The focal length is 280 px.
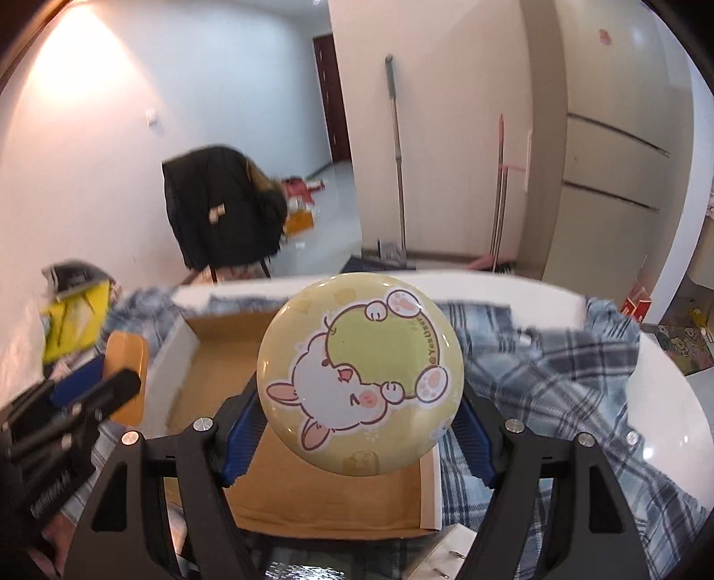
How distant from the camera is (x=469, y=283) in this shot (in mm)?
315

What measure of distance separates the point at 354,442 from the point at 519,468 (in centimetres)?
4.7

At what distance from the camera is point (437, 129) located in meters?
1.098

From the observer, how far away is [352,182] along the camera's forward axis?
10.039 ft

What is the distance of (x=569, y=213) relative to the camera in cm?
73.0

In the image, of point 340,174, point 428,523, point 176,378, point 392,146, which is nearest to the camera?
point 428,523

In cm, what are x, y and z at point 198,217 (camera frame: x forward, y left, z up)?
(118.2, 79.2, 40.5)

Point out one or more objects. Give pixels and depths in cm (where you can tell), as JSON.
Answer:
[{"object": "white table", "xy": [670, 402]}, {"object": "orange block", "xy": [126, 350], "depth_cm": 12.4}, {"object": "mop", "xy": [397, 156], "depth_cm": 123.1}, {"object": "cartoon rabbit", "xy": [362, 373], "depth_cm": 7.9}, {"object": "black coat", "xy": [219, 205], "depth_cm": 115.7}]

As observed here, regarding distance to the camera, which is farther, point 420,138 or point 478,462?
point 420,138

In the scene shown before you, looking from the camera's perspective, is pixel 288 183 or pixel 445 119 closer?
pixel 445 119

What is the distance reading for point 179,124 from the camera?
4.543 ft

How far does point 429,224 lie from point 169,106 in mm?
1979

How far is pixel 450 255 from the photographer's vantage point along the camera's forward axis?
4.933 ft

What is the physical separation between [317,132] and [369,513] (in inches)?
161.66

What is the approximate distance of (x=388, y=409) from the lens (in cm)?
7.5

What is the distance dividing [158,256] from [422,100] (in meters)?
1.848

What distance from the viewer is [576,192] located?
2.203 feet

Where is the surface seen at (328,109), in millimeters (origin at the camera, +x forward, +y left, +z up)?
(3359, 401, 2801)
